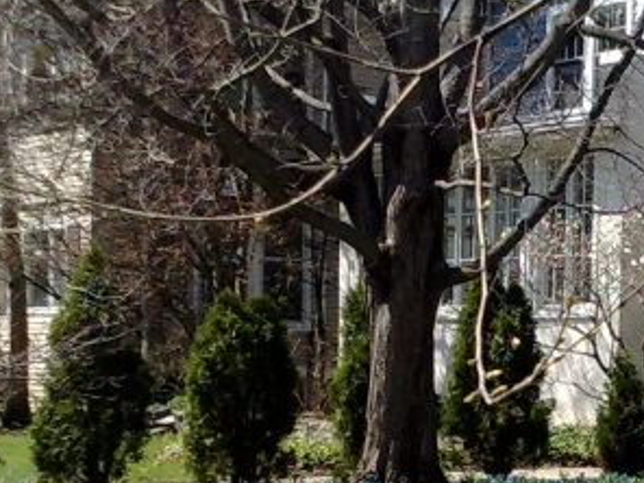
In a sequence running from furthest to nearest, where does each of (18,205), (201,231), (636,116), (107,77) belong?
(201,231) → (636,116) → (18,205) → (107,77)

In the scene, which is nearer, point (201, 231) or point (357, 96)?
point (357, 96)

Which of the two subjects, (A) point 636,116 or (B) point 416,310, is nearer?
(B) point 416,310

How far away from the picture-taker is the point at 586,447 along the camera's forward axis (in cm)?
1768

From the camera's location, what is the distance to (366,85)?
25.1 metres

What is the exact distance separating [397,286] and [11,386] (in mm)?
10352

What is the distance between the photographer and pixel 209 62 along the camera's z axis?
14129 mm

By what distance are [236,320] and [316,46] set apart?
614cm

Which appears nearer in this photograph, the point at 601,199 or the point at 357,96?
the point at 357,96

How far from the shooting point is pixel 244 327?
15279 mm

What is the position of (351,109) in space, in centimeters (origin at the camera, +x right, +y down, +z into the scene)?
(23, -104, 1350)

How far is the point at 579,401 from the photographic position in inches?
763

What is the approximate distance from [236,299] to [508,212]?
6357 mm

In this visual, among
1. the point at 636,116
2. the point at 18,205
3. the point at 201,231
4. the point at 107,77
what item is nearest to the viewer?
the point at 107,77

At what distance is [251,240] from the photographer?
23.1 meters

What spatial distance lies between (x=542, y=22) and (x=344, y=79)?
30.9 feet

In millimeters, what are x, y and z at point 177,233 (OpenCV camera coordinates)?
(-1943, -106, 23252)

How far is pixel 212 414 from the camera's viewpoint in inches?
588

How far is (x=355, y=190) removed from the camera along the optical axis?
13379 mm

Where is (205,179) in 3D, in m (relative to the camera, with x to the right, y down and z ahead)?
(-1.37, -0.74, 20.38)

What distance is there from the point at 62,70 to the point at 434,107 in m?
2.89

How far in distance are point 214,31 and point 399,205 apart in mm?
3265

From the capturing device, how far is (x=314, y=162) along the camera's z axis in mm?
12595
